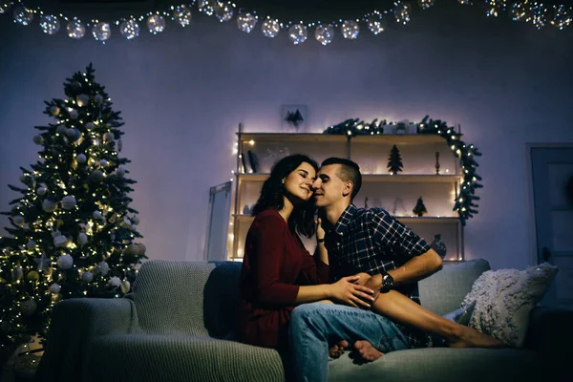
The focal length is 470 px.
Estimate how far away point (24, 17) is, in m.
4.234
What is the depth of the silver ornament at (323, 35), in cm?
439.8
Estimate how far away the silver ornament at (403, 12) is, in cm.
432.8
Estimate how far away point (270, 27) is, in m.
4.410
